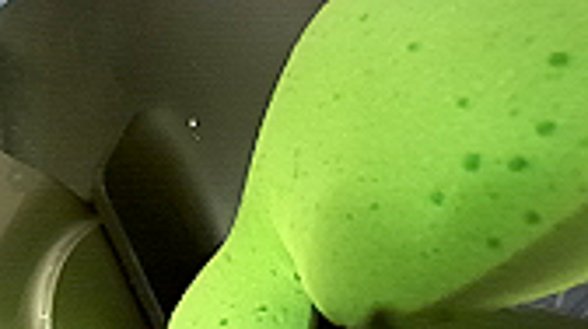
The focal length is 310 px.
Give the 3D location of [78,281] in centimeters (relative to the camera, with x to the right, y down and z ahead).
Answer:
(-10.2, 5.7, 15.0)

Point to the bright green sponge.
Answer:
[421, 148]

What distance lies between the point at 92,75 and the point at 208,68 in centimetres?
13.3

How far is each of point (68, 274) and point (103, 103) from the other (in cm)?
15.8

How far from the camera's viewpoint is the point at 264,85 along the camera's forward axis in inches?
7.23

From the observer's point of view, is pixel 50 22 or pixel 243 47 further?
pixel 50 22

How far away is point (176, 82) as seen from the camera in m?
0.202

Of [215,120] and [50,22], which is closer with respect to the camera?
[215,120]

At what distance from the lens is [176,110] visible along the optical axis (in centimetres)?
20.2

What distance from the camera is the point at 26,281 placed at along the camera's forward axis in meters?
0.137

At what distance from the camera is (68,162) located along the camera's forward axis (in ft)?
0.884

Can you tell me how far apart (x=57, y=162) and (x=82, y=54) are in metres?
0.099

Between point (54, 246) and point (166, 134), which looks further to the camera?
point (166, 134)

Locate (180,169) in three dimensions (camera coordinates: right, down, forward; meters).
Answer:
(-0.066, 0.002, 0.192)

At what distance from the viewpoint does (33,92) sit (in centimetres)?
28.3

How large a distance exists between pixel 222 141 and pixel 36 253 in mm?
109

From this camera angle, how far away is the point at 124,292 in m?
0.164

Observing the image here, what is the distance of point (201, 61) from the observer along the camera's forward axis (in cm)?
19.5
